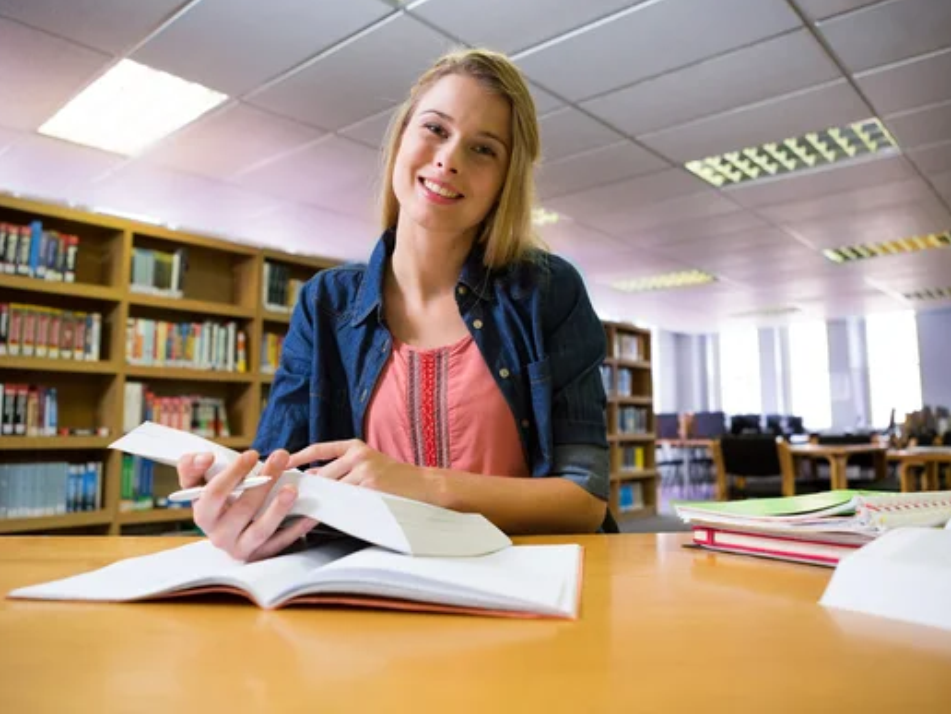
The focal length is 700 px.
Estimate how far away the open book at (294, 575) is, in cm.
47.7
